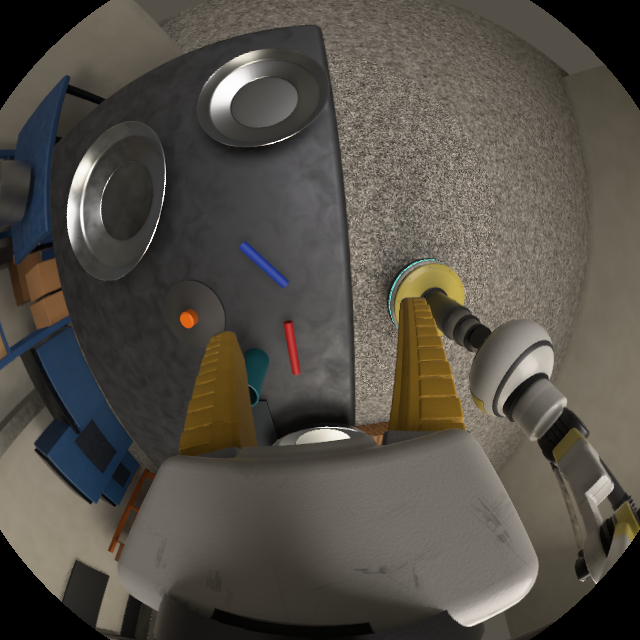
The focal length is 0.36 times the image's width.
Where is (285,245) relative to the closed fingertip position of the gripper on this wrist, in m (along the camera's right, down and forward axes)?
(-0.071, -0.165, 0.298)

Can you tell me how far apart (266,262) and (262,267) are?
13 mm

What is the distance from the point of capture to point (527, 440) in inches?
87.61

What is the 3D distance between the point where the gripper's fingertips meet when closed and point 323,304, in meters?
0.35

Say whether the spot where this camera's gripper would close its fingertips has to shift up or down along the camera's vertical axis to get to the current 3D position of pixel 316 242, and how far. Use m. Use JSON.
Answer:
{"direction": "up", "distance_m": 0.171}

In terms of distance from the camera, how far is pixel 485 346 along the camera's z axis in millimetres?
549

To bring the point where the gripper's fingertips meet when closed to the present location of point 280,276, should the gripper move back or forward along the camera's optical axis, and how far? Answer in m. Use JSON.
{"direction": "forward", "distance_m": 0.305}

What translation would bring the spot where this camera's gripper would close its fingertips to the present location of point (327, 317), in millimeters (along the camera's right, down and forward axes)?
(19, -14, 363)

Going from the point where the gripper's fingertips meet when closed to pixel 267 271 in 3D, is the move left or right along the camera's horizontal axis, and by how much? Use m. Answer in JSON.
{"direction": "left", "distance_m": 0.108}

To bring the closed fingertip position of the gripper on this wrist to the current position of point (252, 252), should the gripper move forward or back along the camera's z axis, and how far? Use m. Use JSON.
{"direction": "forward", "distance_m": 0.282}

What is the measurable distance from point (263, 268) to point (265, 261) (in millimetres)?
15

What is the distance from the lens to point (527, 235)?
1217mm

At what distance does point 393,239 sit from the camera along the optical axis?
126.7 centimetres

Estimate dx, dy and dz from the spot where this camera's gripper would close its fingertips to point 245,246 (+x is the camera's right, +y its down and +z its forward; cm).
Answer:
(-15.3, -16.0, 27.6)

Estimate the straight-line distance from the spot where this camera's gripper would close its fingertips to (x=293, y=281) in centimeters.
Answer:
34.6

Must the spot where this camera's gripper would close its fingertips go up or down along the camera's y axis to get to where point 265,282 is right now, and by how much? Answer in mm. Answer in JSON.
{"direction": "up", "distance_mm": 91}

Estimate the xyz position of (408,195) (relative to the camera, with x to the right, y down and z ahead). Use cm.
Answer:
(52.5, -73.8, 116.2)

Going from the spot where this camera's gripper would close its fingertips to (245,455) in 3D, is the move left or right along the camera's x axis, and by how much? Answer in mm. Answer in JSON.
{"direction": "left", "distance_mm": 18}

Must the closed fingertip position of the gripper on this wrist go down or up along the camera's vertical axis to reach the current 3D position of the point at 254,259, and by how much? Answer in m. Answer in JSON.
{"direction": "up", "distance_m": 0.134}

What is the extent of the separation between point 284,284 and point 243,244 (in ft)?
0.40
